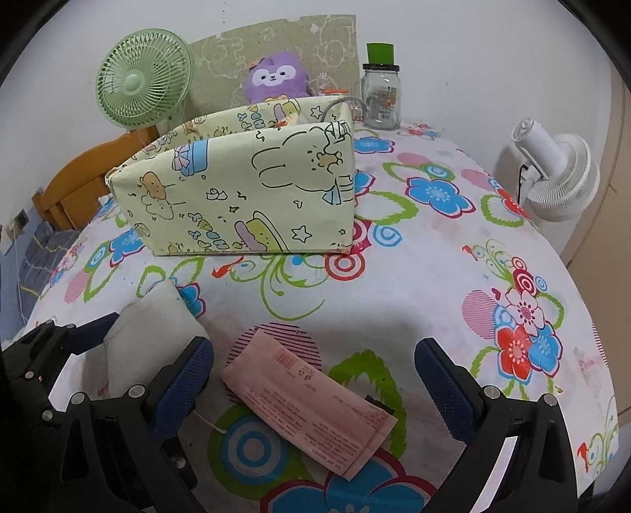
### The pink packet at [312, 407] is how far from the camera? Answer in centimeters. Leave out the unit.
10.3

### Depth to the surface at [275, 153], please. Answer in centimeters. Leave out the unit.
12.2

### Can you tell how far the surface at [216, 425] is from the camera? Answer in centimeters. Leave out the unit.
10.6

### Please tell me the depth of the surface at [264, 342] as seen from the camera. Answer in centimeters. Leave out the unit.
13.4

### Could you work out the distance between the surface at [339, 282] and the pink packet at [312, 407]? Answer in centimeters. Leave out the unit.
8.6

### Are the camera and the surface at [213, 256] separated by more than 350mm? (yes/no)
no

